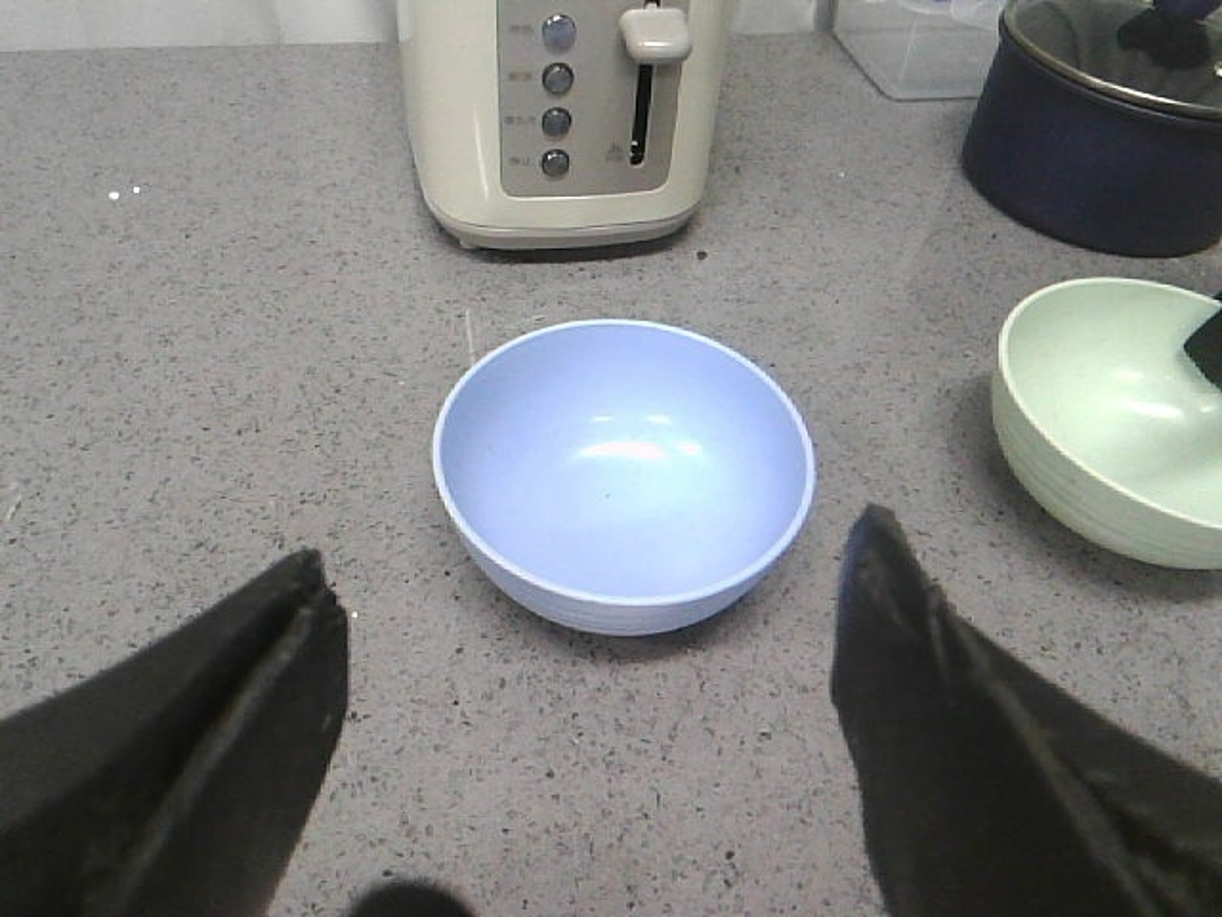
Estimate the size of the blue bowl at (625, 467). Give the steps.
Actual size ≈ 12.9 cm
Edges: (436, 477), (814, 477)
Apparent size = 814 − 436 = 378 px
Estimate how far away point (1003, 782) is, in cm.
7.9
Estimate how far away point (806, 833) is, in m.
0.296
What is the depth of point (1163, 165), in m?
0.470
